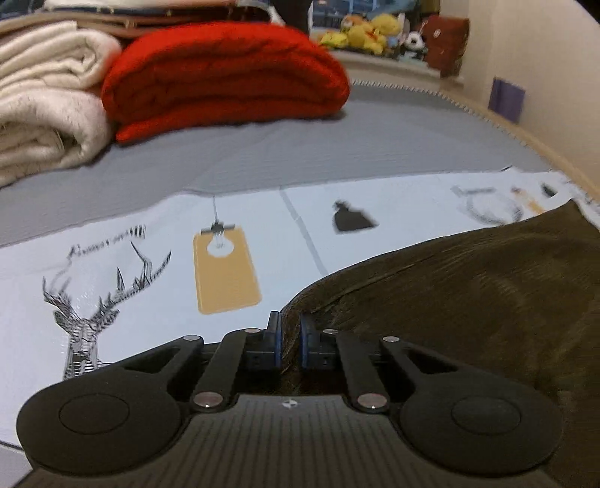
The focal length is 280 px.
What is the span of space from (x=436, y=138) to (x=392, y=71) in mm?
715

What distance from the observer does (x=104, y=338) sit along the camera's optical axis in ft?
0.673

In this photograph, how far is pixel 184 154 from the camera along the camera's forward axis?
475mm

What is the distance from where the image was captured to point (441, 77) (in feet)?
3.595

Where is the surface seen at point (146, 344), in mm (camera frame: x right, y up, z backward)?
(-125, -80, -208)

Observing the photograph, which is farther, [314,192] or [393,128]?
[393,128]

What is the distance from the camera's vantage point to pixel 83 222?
32.7 centimetres

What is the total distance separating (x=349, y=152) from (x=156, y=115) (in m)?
0.422

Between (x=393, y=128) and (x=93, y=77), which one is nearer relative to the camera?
(x=93, y=77)

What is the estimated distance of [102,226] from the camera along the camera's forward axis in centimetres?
31.7

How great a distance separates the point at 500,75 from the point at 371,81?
82.6cm

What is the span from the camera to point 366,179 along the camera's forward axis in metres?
0.425

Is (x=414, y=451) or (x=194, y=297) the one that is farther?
(x=194, y=297)

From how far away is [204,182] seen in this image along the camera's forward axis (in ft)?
1.317

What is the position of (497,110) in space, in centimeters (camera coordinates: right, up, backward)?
(103.4, 71.0, -99.1)

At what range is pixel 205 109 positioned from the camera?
0.539m

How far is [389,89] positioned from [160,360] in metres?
1.336
